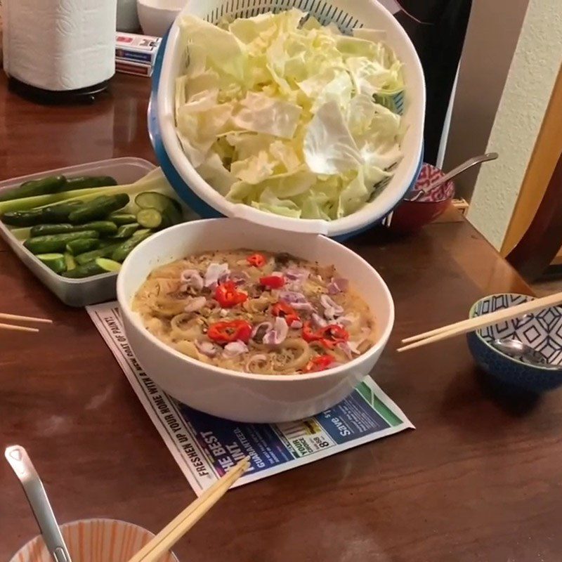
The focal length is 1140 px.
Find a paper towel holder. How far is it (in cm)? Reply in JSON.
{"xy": [57, 95], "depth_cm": 156.8}
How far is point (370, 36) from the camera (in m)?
1.380
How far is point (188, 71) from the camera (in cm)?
129.9
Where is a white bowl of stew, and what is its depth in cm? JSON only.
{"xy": [239, 383], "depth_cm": 99.9}
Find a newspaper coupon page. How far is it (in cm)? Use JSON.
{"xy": [250, 440], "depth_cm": 106.1}
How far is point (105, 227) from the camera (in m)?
1.245
